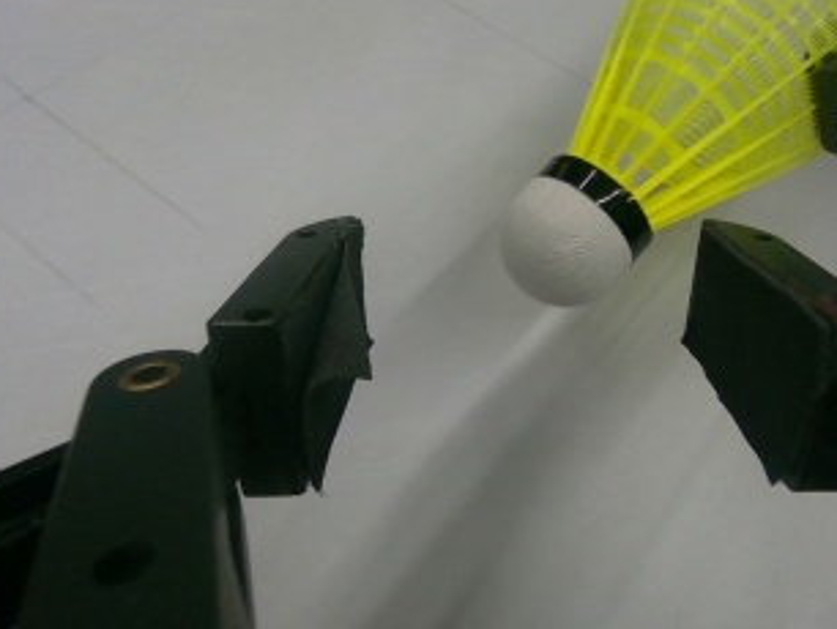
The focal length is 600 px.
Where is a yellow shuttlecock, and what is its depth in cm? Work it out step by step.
Position in the image: (696, 127)
Edge pixels: (605, 60), (781, 171)
Span in the image = sqrt((781 - 605)^2 + (171 - 60)^2) = 208 px
Physical span ≈ 4.2 cm
Depth = focal length * physical span / span in the image = 600 * 4.2 / 208 = 12.1 cm
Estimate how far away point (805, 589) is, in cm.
13.1
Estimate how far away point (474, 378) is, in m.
0.146
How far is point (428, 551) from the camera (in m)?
0.126
